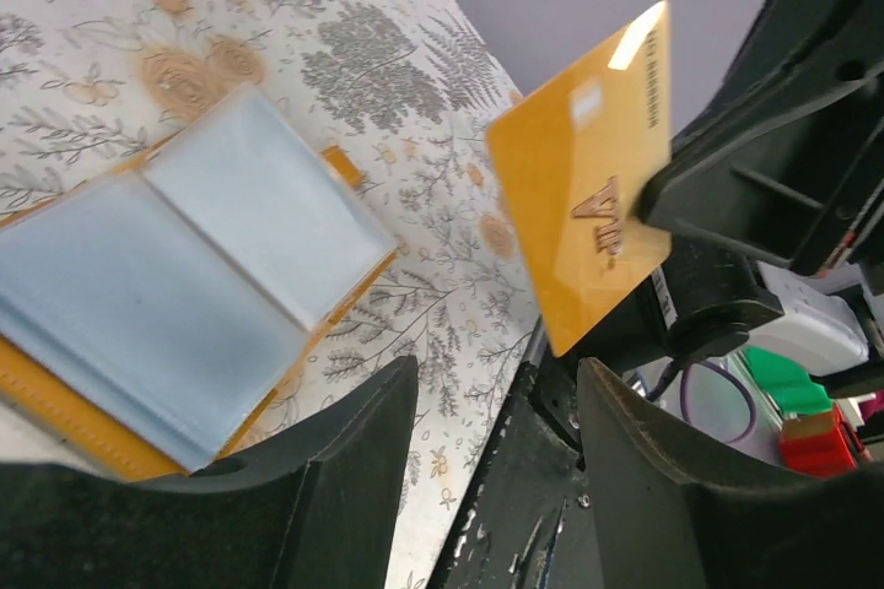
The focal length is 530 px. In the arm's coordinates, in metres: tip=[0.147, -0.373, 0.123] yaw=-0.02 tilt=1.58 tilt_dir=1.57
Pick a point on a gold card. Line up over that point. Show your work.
Gold card: pixel (577, 141)
Where the gripper would land: (287, 474)
Offset right in the picture: about -0.032 m, after correcting for the viewing angle (in raw pixels, the point is right of the landing spot)
Offset up in the picture: about 0.019 m
Picture right, in the arm's axes = (cos(yaw), sin(yaw)) = (cos(-0.02), sin(-0.02)) = (1.000, -0.020)
Picture up, in the arm's axes = (-sin(yaw), cos(yaw)) = (0.020, 1.000)
Move = offset right * picture right + offset up * picture up = -0.032 * (1.000, -0.020) + 0.019 * (0.020, 1.000) = (-0.032, 0.020) m
New position = tip + move = (0.147, -0.373) + (-0.032, 0.020) = (0.115, -0.353) m
Distance to move = sqrt((-0.032)^2 + 0.020^2) = 0.038 m
Lined up already (within 0.02 m)? 0.038 >= 0.02, so no
